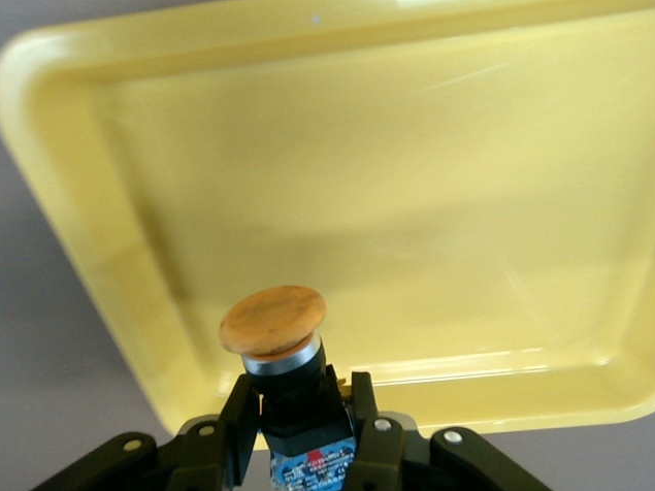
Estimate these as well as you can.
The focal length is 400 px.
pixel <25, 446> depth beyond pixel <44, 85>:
166 millimeters.
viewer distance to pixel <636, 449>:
323 millimeters.
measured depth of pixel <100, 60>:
154 millimeters.
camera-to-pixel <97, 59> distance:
154 millimeters.
